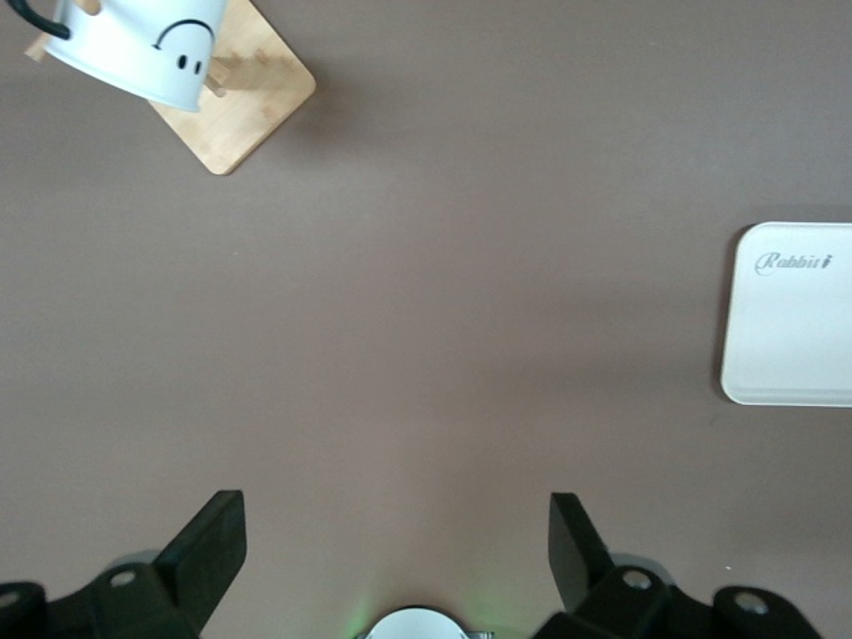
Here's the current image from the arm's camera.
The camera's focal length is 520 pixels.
<question>lateral offset of the cup at (149,47) from the gripper fingers? Reply in plain English.</question>
<answer>In the left-right direction, the cup at (149,47) is displaced from the claw by 16.4 cm left.</answer>
<question>How far is the cup at (149,47) from me, looking through this camera? Reply in plain English.</question>
<answer>From the lens, the cup at (149,47) is about 31.6 cm away.</answer>
